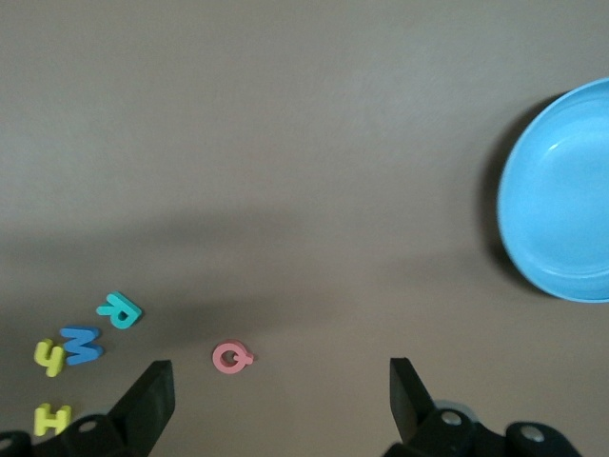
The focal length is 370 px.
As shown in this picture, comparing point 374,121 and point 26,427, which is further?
point 26,427

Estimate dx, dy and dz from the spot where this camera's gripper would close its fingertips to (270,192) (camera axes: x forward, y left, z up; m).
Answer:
(0.174, 0.022, 0.094)

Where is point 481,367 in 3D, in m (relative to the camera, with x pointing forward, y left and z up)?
(0.374, -0.178, -0.141)

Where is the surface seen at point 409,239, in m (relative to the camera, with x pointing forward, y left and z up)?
(0.348, -0.097, -0.009)

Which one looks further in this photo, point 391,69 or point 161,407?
point 391,69

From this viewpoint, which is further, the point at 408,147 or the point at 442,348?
the point at 442,348

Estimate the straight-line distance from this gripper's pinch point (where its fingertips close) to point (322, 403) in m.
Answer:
0.246

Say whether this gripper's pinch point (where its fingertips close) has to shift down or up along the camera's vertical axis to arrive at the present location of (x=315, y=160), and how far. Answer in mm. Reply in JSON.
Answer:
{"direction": "up", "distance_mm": 123}

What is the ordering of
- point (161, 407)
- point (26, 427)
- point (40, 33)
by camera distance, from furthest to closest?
point (26, 427) > point (40, 33) > point (161, 407)

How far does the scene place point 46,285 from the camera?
0.350 m

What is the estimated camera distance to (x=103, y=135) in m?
0.325

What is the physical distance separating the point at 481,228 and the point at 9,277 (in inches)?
17.79

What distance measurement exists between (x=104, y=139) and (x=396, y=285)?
300 mm

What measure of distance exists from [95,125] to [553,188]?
0.419 metres

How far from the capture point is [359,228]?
345 millimetres

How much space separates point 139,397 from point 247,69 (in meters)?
0.278

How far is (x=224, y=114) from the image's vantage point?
32.4 cm

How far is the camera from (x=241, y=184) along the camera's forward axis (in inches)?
13.21

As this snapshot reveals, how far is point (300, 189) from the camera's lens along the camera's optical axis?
33.7 cm

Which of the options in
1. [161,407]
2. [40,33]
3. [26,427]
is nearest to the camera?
[161,407]

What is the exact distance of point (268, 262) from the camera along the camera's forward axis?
0.349 meters

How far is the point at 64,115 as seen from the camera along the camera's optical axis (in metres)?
0.322

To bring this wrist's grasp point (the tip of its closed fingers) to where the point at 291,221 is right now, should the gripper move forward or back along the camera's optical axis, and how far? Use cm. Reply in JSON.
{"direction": "forward", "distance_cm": 17.9}

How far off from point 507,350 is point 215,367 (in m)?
0.296

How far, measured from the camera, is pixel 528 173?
33.4 cm

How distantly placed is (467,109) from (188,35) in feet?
0.826

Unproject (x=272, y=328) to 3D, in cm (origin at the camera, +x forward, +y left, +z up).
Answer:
(36.2, 3.3, -9.7)
